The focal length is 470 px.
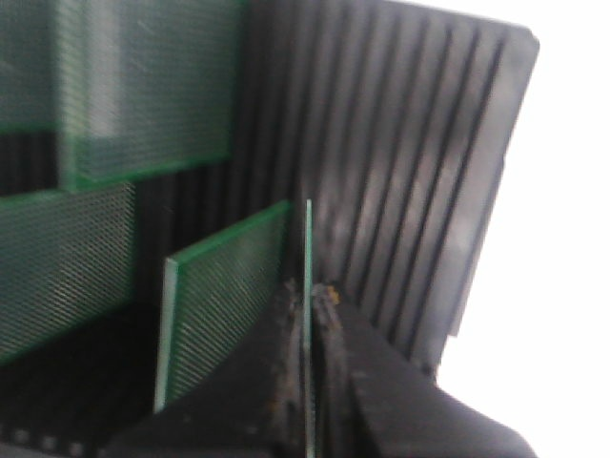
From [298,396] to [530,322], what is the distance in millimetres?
188

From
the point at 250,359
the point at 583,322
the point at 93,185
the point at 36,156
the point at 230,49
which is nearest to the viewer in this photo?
the point at 250,359

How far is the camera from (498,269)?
0.749 feet

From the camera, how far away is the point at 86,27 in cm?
11.7

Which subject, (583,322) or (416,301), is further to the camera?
(583,322)

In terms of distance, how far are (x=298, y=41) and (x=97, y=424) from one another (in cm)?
15.2

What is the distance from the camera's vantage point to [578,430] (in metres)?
0.24

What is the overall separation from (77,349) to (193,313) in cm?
7.0

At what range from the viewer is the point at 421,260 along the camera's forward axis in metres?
0.20

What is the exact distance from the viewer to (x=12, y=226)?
0.509 ft

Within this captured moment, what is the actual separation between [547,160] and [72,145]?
0.638 feet

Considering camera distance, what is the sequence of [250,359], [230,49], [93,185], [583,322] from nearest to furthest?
1. [250,359]
2. [93,185]
3. [230,49]
4. [583,322]

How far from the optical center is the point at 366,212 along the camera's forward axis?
197mm

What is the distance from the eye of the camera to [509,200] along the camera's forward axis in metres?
0.22

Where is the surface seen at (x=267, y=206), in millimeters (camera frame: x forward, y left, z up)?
(198, 16, 1)

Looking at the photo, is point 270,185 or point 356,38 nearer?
point 356,38

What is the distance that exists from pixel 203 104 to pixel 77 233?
0.226ft

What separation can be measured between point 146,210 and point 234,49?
3.07 inches

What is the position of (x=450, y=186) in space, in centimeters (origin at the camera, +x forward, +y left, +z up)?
(19.0, -5.9, 0.9)

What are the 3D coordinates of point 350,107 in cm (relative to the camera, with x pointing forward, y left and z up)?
(18.4, -1.7, 3.9)

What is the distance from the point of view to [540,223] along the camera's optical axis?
22.2 centimetres

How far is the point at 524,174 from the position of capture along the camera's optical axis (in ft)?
0.71
